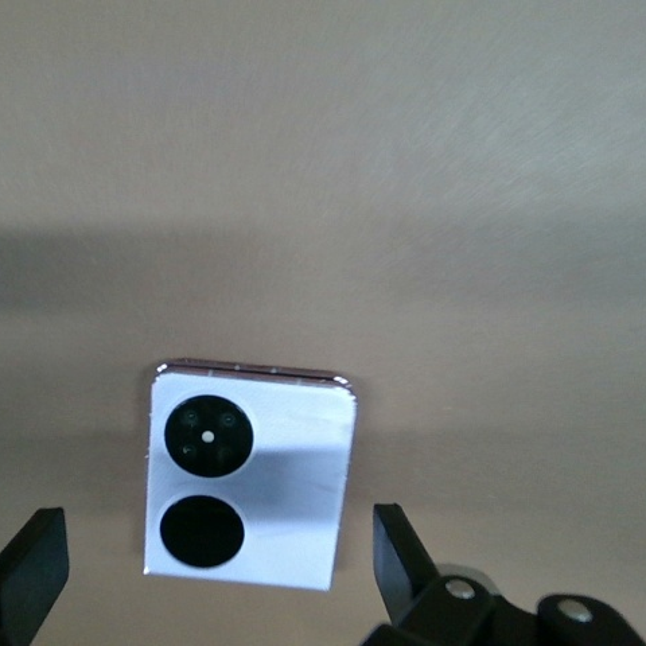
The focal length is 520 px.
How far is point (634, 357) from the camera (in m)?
0.187
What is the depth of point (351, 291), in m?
0.187
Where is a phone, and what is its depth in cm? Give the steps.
Pixel: (249, 440)
Opposite edges: (148, 464), (345, 482)
Size in pixels = sqrt((345 - 148)^2 + (482 - 464)^2) = 198 px
Physical size: about 7.1 cm
Depth = focal length * physical size / size in pixels = 520 * 7.1 / 198 = 18.6 cm
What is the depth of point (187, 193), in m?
0.183
